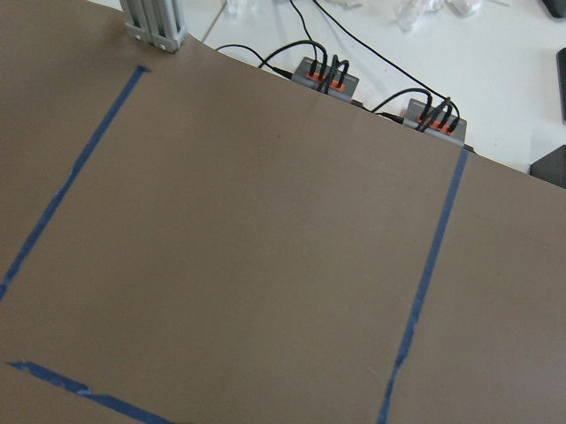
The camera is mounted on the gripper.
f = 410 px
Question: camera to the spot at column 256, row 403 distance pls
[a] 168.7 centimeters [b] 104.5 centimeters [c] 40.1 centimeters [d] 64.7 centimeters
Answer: c

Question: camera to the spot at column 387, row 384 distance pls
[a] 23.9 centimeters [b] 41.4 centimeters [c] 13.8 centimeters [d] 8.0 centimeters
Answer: b

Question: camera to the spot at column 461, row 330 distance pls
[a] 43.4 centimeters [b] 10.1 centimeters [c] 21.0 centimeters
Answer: a

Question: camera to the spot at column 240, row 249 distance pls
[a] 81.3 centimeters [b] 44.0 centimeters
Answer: b

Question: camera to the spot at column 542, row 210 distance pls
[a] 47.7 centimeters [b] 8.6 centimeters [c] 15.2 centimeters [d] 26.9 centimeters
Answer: a

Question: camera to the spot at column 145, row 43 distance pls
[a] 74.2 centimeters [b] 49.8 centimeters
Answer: b

